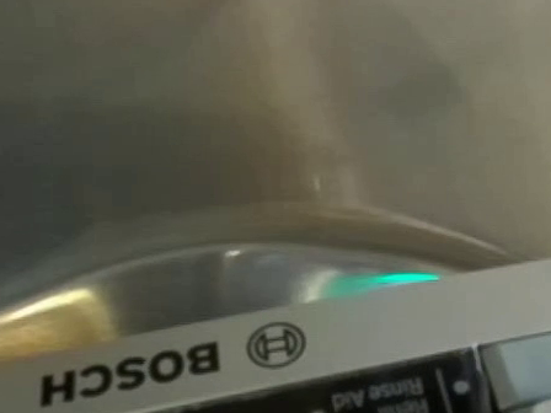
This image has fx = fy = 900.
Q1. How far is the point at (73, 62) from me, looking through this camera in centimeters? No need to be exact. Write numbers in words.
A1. Thirty-two centimetres

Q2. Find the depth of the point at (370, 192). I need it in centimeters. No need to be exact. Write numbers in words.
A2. Twenty-five centimetres

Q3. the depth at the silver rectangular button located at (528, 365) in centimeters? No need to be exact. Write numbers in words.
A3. Seventeen centimetres

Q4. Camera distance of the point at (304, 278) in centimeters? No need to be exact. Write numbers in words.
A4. Twenty-two centimetres

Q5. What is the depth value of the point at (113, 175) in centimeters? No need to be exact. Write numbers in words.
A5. Twenty-seven centimetres

